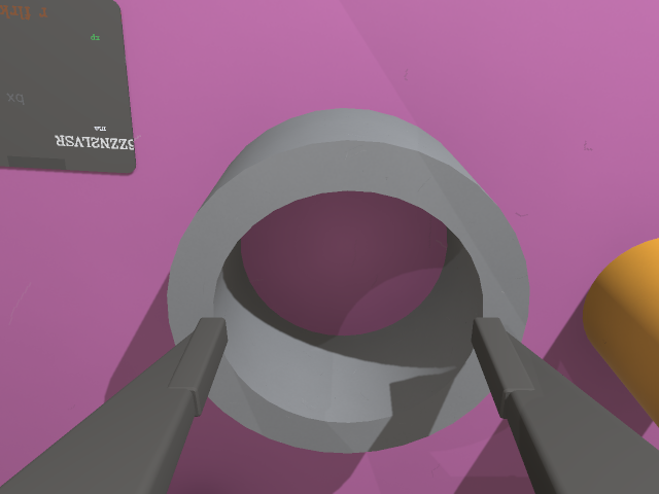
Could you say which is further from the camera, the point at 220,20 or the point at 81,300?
the point at 81,300

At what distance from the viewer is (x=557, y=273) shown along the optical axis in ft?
0.63

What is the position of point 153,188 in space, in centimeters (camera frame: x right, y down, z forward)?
(-6.1, -2.0, 17.9)

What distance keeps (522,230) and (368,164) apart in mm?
86

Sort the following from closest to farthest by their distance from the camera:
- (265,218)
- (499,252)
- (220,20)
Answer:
(499,252) < (220,20) < (265,218)

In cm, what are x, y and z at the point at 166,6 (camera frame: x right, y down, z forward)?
(-5.0, -7.3, 15.5)

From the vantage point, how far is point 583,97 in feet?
0.55

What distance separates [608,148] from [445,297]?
7.4 centimetres

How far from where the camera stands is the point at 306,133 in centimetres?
13.8

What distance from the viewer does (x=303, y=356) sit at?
18.6cm

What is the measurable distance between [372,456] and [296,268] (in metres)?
0.10

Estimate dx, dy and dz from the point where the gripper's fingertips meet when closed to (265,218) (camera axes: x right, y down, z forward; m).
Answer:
(-0.028, -0.033, 0.043)

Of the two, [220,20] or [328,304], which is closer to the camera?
[220,20]

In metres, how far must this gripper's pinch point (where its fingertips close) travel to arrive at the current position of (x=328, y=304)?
0.06

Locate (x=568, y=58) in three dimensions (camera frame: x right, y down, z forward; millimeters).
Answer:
(75, -60, 161)

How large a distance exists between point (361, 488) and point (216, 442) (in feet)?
0.23

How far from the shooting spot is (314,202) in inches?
7.13

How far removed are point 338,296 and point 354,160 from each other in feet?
0.27

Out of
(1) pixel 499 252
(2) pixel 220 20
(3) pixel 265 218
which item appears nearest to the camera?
(1) pixel 499 252

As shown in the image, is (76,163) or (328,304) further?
(328,304)

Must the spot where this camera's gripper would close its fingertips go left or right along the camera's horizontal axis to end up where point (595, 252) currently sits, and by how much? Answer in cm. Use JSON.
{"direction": "right", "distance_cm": 9.3}

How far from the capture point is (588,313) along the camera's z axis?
19.5 cm

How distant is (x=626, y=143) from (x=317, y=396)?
0.440ft

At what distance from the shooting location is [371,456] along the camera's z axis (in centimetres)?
23.1

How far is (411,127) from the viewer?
162mm

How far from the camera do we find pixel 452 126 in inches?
6.70
